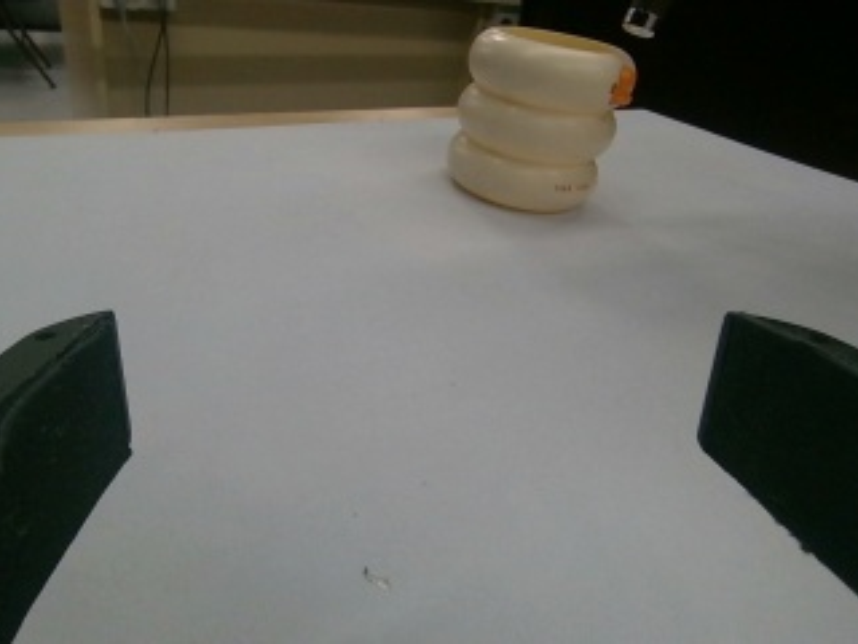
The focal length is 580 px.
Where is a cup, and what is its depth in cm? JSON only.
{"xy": [537, 127], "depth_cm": 35.0}
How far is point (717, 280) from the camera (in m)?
0.336
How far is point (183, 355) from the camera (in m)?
0.219
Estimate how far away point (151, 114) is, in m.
1.507
